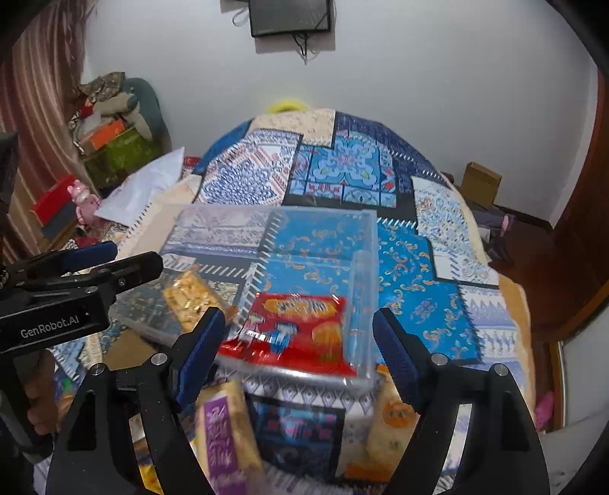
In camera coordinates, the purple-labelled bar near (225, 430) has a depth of 12.4 cm.
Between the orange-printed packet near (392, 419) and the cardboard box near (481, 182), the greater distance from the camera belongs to the cardboard box.
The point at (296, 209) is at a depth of 33.6 cm.
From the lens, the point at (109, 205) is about 73.1 cm away.
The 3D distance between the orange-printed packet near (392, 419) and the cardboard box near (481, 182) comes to 119.5 cm.
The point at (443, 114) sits 92.0 cm from the camera.
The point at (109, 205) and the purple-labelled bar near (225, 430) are 100.0 cm apart.
